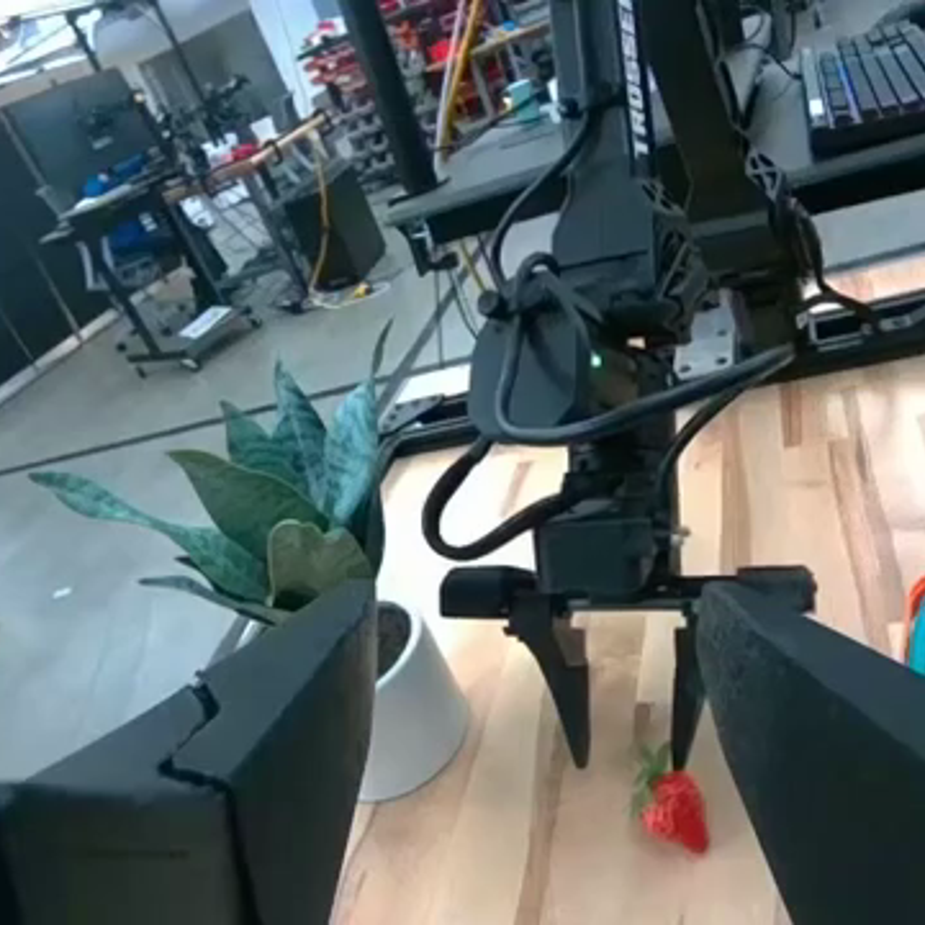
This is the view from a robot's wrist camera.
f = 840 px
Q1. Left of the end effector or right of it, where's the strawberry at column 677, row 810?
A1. To bring the tool in line with the strawberry at column 677, row 810, nudge it right.

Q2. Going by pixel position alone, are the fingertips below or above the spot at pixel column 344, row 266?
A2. The fingertips appear below the spot at pixel column 344, row 266 in the picture.

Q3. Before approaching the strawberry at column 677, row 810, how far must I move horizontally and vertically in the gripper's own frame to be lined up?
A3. The sideways and vertical offset from the gripper's axis to the strawberry at column 677, row 810 is 10.0 cm to the right and 26.1 cm down.

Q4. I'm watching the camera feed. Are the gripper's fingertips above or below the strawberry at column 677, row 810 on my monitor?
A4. In the image, the gripper's fingertips are above the strawberry at column 677, row 810.

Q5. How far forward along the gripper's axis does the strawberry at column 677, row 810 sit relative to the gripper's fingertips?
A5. The remaining forward travel before the fingers are even with the strawberry at column 677, row 810 is 25.3 cm.

